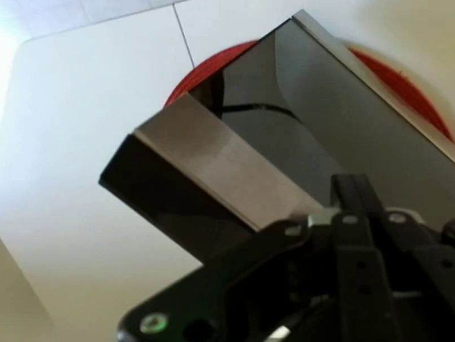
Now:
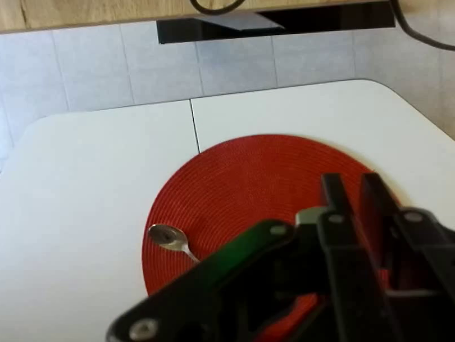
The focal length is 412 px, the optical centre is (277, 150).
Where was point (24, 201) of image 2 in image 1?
[32, 134]
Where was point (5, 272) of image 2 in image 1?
[35, 204]
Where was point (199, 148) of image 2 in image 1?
[193, 64]
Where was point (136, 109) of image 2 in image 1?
[117, 23]
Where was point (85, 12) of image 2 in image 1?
out of view
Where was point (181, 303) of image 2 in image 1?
on the gripper
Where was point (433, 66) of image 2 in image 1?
out of view
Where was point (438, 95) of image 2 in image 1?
out of view
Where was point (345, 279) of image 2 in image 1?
on the gripper
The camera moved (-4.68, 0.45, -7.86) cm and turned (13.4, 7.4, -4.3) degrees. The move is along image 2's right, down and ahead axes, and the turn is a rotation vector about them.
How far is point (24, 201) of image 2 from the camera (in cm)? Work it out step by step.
Same point in image 1: (32, 134)
Lens distortion: small
Without the rotation = (32, 134) rotated by (-13.4, -7.4, 4.3) degrees = (-52, 212)
Parallax in x = -52 − 24 = -76 px
Pixels from centre = -52 − 277 = -329 px
Depth = (focal length × move right − pixels from centre × move ahead) / parallax = (412 × (-4.68) − (-329) × (-7.86)) / (-76) = (-1928.16 − 2585.94) / (-76) = -4514.1 / (-76) = 59.4 cm
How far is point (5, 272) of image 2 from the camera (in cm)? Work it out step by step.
Same point in image 1: (35, 204)
Lens distortion: small
Without the rotation = (35, 204) rotated by (-13.4, -7.4, 4.3) degrees = (-69, 293)
Parallax in x = -69 − 5 = -74 px
Pixels from centre = -69 − 277 = -346 px
Depth = (focal length × move right − pixels from centre × move ahead) / parallax = (412 × (-4.68) − (-346) × (-7.86)) / (-74) = (-1928.16 − 2719.56) / (-74) = -4647.72 / (-74) = 62.8 cm
